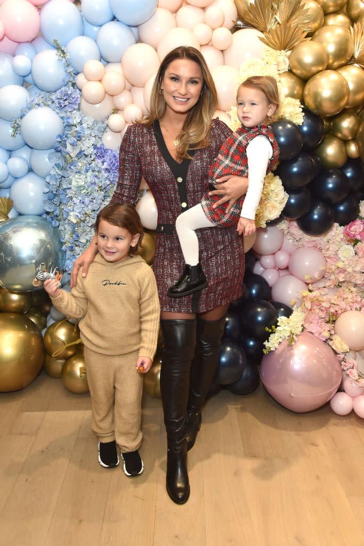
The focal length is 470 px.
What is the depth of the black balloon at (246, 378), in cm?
261.7
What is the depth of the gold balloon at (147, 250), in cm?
259.0
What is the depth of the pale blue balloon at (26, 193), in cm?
259.4
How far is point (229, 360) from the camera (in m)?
2.479
